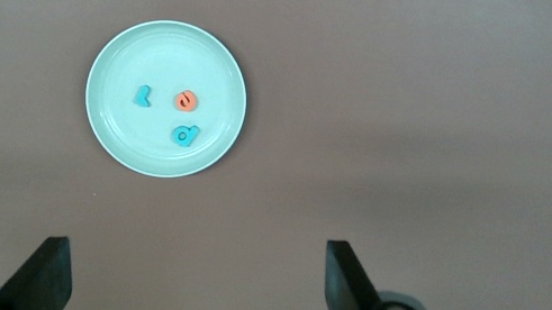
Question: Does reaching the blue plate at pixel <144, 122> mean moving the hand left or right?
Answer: left

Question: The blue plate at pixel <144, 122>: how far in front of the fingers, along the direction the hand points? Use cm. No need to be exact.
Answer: 40 centimeters

